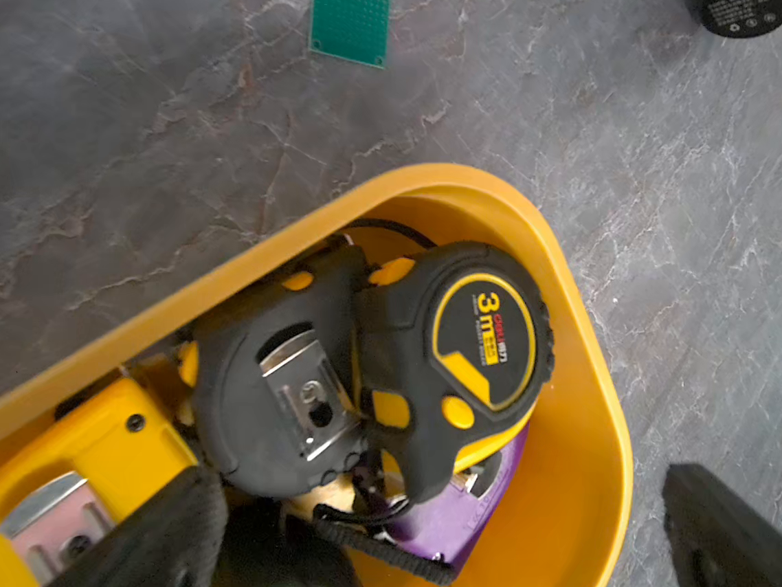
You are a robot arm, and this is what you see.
the tape measure at pixel [453, 334] lateral offset from jaws: Right: 0.7cm.
the tape measure at pixel [453, 334] along-axis offset from the fingertips: 4.7cm.
